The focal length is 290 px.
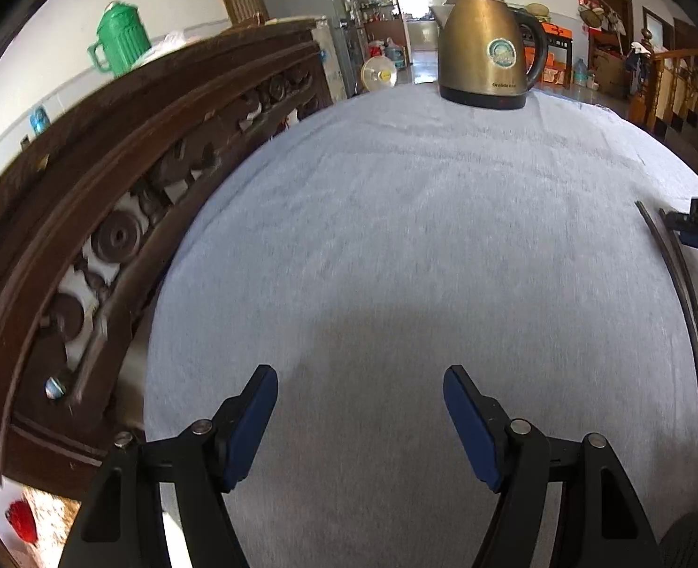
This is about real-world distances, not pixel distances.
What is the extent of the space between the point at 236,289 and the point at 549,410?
22.7cm

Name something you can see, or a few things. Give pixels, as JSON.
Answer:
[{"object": "green thermos", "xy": [119, 38]}, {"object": "brass kettle", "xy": [488, 50]}, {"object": "carved dark wood sideboard", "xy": [101, 198]}, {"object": "chopsticks", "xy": [683, 297]}]

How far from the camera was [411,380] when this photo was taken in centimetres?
14.5

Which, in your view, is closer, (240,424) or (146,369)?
(240,424)

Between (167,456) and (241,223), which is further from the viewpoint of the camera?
(241,223)

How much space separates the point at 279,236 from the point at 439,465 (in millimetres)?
210

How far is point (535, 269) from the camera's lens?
0.167 meters

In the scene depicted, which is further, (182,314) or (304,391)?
(182,314)

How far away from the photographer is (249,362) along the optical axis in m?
0.172

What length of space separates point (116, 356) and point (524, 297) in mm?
356

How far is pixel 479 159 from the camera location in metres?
0.258

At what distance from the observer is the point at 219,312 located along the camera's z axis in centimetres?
20.4

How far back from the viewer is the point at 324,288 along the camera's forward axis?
19.6 centimetres

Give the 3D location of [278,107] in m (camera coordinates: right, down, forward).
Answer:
(-0.141, -0.348, 0.481)

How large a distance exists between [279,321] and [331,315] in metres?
0.036

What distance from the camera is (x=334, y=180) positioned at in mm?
280

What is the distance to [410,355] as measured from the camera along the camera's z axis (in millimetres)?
154

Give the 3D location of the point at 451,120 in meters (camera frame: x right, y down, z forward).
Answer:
(0.138, -0.224, 0.330)
